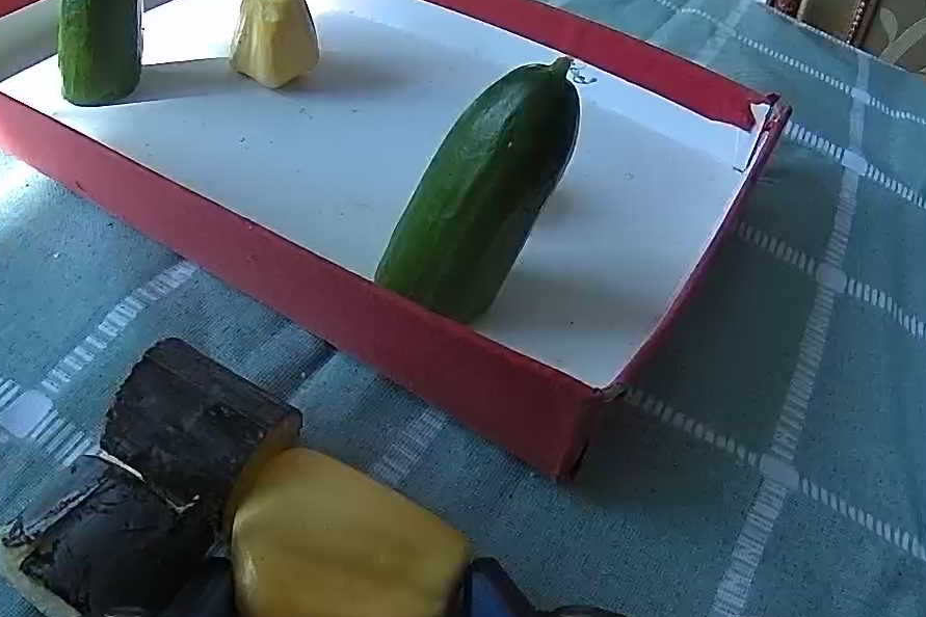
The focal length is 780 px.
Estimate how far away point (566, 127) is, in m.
0.18
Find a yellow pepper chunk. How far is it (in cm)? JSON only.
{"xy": [348, 578], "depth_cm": 14.9}
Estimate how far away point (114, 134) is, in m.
0.27
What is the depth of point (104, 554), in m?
0.14
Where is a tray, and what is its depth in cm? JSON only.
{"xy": [285, 188], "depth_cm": 25.4}
